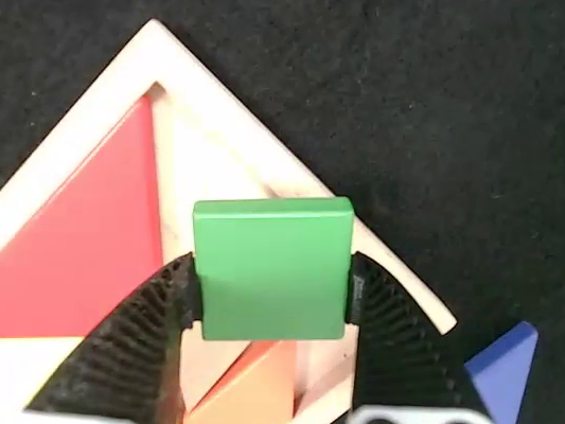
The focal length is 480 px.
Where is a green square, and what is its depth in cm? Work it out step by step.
Pixel: (271, 258)
Edge pixels: (195, 270), (349, 268)
Apparent size = sqrt((349 - 195)^2 + (270 - 268)^2) = 154 px
Actual size ≈ 3.8 cm
Distance from the camera = focal length * actual size / apparent size = 480 * 3.8 / 154 = 11.8 cm
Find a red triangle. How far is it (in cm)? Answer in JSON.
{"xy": [78, 248], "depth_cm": 13.3}
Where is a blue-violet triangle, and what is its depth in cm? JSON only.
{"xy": [502, 363], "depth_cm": 14.8}
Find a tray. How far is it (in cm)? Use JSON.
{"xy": [231, 124], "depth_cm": 12.5}
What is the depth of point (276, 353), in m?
0.142
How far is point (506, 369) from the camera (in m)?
0.149
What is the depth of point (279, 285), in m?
0.119
